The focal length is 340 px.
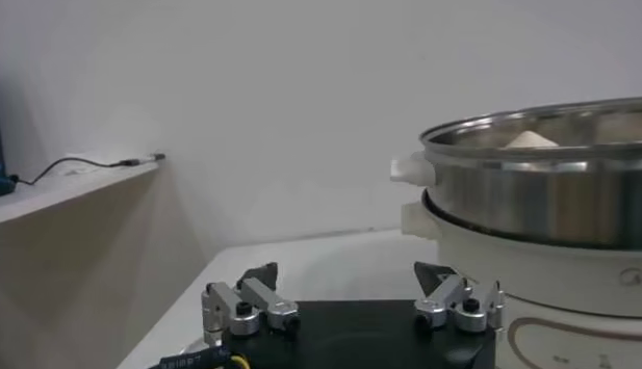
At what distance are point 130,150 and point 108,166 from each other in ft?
0.285

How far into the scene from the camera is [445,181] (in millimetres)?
320

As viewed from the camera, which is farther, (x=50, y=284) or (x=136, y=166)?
(x=50, y=284)

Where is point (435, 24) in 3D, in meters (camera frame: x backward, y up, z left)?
(-0.602, 0.284, -0.204)

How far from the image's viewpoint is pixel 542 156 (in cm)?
23.3

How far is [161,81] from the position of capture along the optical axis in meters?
0.695

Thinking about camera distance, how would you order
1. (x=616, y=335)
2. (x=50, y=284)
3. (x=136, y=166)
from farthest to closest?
1. (x=50, y=284)
2. (x=136, y=166)
3. (x=616, y=335)

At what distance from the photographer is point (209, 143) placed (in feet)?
2.336

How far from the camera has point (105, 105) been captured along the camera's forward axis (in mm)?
723

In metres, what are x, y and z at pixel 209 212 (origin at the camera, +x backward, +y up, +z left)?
(-0.748, -0.061, 0.242)

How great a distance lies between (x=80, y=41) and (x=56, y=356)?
794mm

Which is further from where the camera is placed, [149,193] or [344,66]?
[149,193]

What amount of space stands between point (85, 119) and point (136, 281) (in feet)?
1.255

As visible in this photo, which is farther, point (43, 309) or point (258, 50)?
point (43, 309)

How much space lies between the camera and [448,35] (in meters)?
0.603

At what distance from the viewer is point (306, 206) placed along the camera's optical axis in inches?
28.16

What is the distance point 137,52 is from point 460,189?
67.8 cm

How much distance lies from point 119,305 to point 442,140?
2.759 feet

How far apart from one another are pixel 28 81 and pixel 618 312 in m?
1.017

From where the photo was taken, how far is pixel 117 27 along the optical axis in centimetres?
68.1

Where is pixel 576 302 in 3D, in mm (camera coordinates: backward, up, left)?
(-251, -90, -194)

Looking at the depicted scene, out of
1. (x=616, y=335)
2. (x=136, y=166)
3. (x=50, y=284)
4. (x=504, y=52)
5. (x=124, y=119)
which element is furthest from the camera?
(x=50, y=284)

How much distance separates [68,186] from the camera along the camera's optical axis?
0.555m
